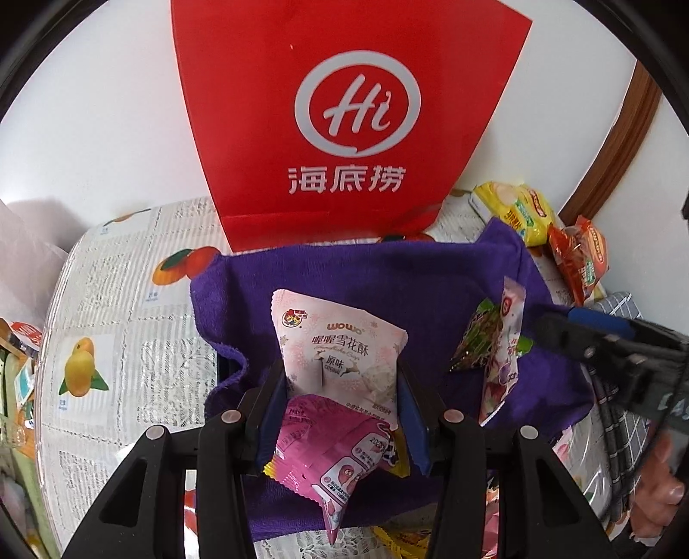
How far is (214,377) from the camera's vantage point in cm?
18.9

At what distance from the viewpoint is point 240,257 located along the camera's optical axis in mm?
209

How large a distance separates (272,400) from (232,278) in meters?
0.143

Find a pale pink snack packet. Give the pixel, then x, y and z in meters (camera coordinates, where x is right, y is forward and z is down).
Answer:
(339, 344), at (0.000, 0.105, 0.019)

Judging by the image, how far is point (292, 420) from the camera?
135mm

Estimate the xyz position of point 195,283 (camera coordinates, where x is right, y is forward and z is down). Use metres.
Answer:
(-0.120, 0.196, -0.012)

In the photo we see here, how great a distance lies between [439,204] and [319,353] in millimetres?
219

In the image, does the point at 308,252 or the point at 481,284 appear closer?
the point at 308,252

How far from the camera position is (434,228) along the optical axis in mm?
313

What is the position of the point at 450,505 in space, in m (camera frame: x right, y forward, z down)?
(0.025, 0.041, 0.047)

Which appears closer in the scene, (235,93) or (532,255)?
(235,93)

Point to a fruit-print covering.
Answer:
(107, 301)

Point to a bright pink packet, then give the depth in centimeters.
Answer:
[331, 456], 11.3 centimeters

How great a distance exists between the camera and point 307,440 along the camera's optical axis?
0.119 m

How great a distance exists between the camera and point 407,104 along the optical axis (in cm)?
13.9

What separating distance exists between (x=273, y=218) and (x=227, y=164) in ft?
0.236

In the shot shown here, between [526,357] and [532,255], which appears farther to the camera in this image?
[532,255]

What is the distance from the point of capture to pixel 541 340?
0.217m

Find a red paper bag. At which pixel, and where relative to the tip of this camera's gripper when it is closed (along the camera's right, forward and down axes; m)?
(344, 107), offset (0.004, 0.006, -0.157)

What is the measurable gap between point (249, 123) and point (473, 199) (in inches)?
12.68

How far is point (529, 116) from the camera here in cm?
24.7
